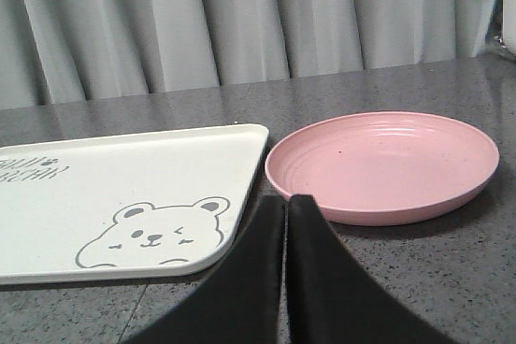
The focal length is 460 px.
The gap from the gripper tips to the cream-white rectangular tray at [141, 205] is around 0.340m.
